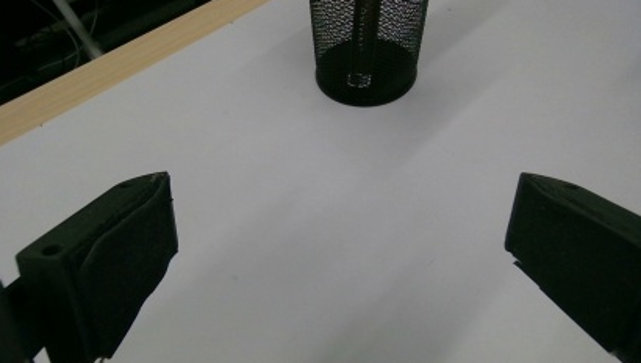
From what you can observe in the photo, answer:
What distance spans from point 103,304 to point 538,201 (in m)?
0.097

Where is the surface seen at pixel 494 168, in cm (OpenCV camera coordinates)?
(11.5, -0.9, 22.4)

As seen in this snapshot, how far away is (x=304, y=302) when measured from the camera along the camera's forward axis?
7.22 inches

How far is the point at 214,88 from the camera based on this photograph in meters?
0.291

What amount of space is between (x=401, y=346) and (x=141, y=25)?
74.55 inches

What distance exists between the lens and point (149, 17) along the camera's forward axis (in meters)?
1.650

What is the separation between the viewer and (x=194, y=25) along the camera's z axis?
0.392 metres

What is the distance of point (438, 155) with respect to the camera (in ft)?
0.764

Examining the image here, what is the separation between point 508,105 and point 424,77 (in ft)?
0.221

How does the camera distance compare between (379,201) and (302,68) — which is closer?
(379,201)

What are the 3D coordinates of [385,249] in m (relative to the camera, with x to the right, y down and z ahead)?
(0.038, 0.040, 0.197)

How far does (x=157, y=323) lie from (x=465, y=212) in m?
0.188

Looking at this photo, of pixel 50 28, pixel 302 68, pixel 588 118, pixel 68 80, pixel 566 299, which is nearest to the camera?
pixel 566 299

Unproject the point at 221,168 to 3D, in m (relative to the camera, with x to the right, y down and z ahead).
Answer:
(-0.071, -0.009, 0.241)

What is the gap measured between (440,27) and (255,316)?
0.964 ft

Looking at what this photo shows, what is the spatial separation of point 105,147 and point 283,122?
14.1 centimetres

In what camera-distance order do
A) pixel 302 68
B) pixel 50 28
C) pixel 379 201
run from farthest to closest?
pixel 50 28, pixel 302 68, pixel 379 201

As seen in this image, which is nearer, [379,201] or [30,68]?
[379,201]

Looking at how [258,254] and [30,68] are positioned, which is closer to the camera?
[258,254]

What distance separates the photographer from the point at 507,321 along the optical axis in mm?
171

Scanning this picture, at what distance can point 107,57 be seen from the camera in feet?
1.216

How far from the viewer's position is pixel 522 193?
86mm

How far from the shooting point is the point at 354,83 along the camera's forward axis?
0.253m
